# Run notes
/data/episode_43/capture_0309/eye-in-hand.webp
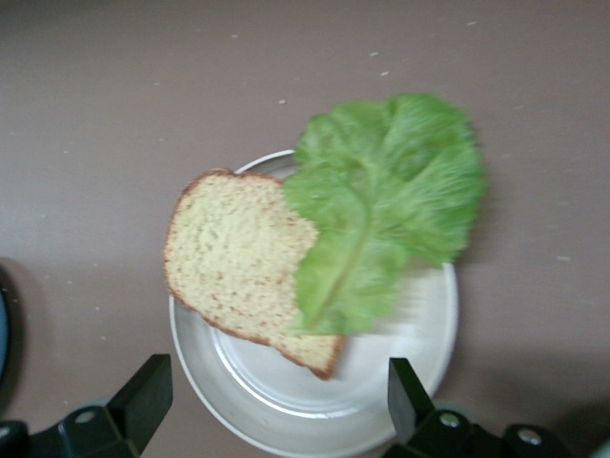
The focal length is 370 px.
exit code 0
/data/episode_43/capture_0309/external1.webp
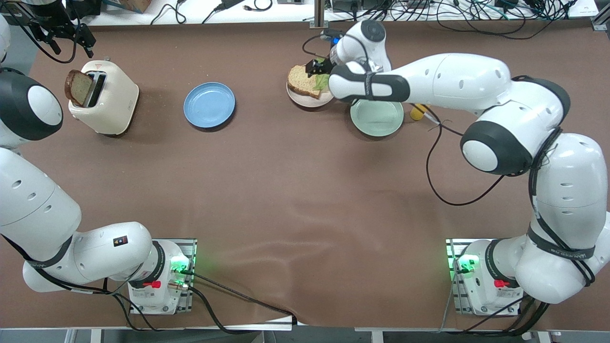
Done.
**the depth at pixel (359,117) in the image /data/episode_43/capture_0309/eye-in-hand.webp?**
~0.241 m

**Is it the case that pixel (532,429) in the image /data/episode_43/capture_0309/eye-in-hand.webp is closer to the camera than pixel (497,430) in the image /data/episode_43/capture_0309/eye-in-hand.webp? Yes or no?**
yes

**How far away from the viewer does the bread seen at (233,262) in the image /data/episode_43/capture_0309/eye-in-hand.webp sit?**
~0.248 m

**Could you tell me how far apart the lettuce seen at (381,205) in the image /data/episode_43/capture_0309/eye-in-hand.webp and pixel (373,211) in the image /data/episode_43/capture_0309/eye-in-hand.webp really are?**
~0.006 m

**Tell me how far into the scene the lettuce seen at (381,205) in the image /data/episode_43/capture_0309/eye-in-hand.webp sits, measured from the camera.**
~0.219 m

